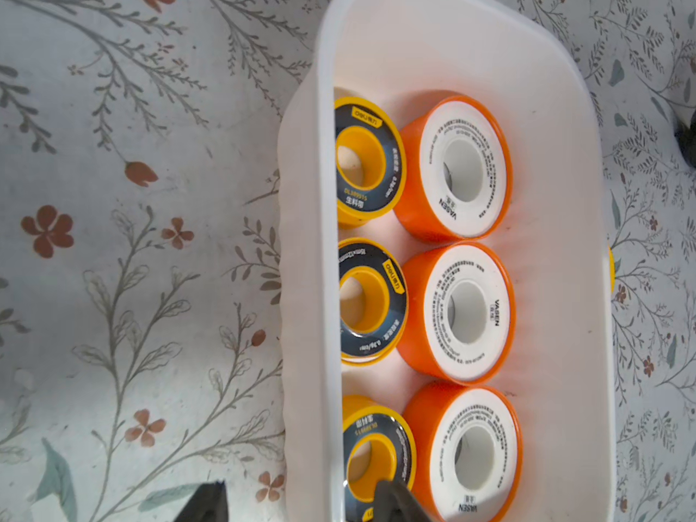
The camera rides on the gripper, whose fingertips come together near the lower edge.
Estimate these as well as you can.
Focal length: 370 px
1. Before grasping the black-faced spool at (372, 462), should you move the gripper right?
yes
2. Before grasping the storage box at (554, 309), should you move the gripper right?
yes
3. What is the distance between the camera and the black-faced spool at (372, 462)? Answer in m. Tell me briefly.
About 0.181 m from the camera.
4. Tell me the distance from the viewpoint to the storage box at (554, 309). Answer in m. Tell me briefly.
It's about 0.201 m away.
